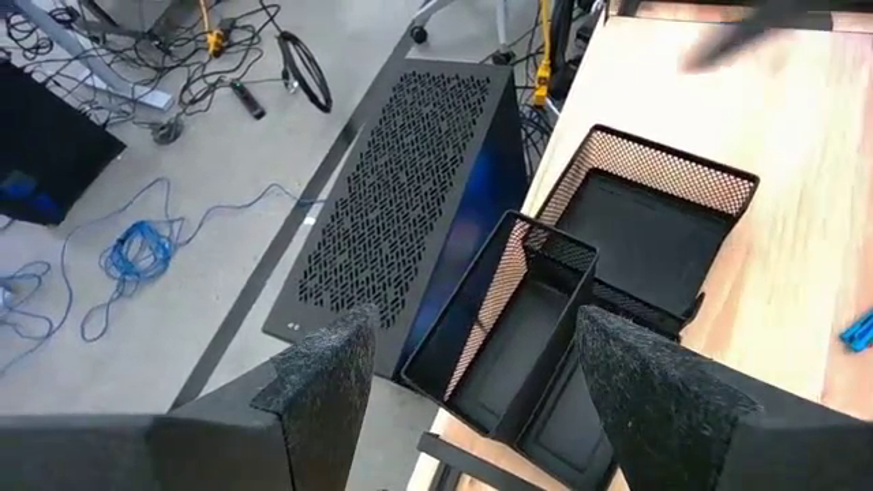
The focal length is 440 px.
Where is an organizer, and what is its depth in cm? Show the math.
Location: (483, 362)
Opposite edges: (457, 288), (561, 356)
Span in the image = sqrt((561 - 457)**2 + (356 - 288)**2) = 124 px
Physical span ~ 12.1 cm
Depth = focal length * physical span / span in the image = 440 * 12.1 / 124 = 42.9 cm
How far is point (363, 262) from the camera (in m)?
0.711
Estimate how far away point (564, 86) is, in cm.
114.8
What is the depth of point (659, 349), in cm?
7.9
